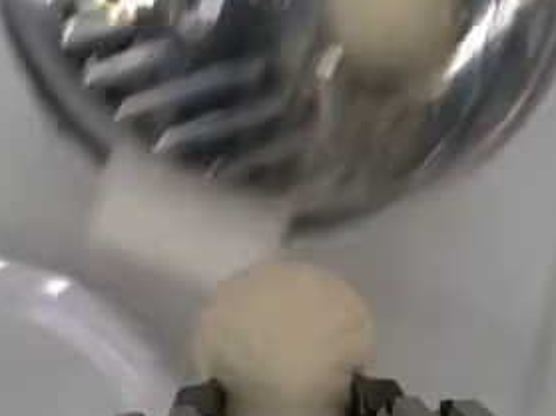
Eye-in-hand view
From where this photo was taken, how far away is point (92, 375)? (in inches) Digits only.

18.2

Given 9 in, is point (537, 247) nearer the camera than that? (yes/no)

no

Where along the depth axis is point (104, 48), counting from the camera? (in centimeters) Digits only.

31.5

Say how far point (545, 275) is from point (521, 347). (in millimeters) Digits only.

64

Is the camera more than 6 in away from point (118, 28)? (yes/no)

yes

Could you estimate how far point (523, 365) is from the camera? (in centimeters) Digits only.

54.9

